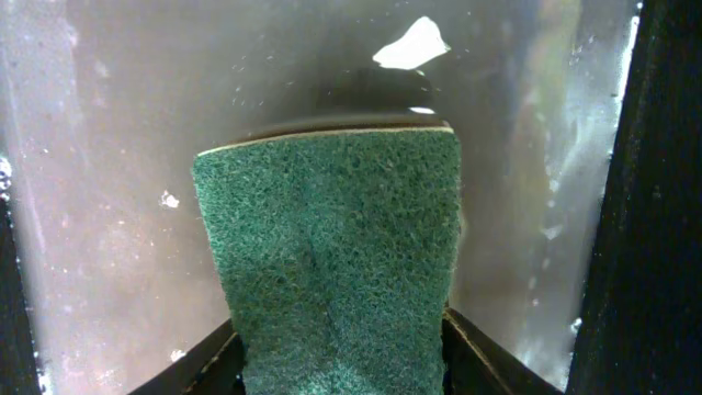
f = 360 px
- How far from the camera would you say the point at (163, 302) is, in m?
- ~0.112 meters
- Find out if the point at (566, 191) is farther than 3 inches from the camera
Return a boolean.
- True
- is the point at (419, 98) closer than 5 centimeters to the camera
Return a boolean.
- False
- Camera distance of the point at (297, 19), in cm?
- ~9.2 centimeters
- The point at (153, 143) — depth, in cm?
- ~10.0 centimeters
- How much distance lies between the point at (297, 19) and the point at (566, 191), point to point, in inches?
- ~3.4 inches
